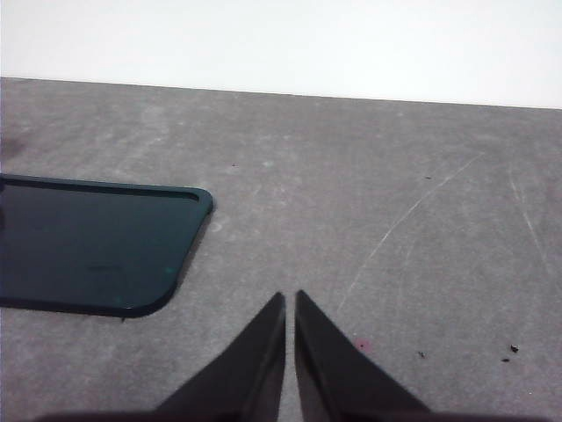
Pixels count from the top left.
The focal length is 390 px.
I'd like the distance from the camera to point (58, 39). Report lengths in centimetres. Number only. 67.9
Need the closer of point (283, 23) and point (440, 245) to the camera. point (440, 245)
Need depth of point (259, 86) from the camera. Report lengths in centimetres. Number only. 69.6
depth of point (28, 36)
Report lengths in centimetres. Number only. 68.0
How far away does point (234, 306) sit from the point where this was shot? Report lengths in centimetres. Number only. 27.9
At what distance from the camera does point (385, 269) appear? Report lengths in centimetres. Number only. 31.8
